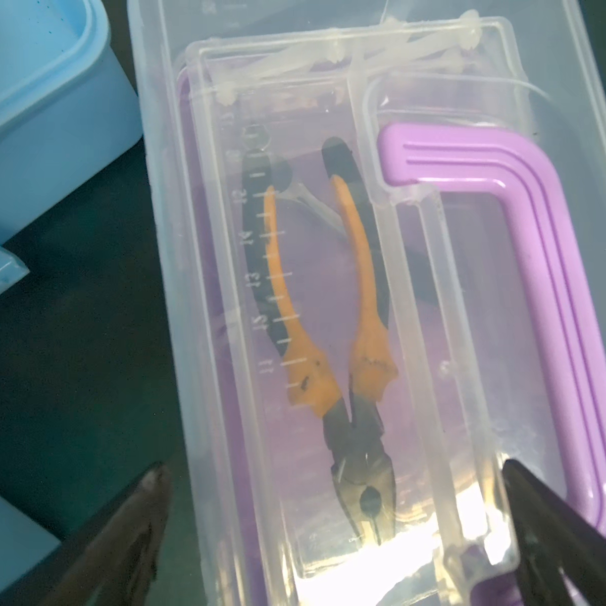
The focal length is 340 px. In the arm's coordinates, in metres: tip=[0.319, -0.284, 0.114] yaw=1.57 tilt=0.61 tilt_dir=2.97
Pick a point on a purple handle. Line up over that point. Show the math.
Purple handle: pixel (462, 158)
Spot straight below the gripper: (311, 415)
Offset right in the image ≈ 0.043 m
Offset up in the image ≈ 0.094 m
Image right, in the arm's axes = (cos(yaw), sin(yaw)) = (cos(1.57), sin(1.57)) = (0.001, 1.000)
Image up, in the arm's axes = (-sin(yaw), cos(yaw)) = (-1.000, 0.001)
Move = offset right · image right + offset up · image up = 0.043 · (0.001, 1.000) + 0.094 · (-1.000, 0.001) = (-0.094, 0.043) m
Goal = tip + move = (0.319, -0.284) + (-0.094, 0.043) = (0.225, -0.241) m
Length of the move = √((-0.094)² + 0.043²) = 0.103 m
Already lined up (within 0.02 m)? 0.103 ≥ 0.02, so no
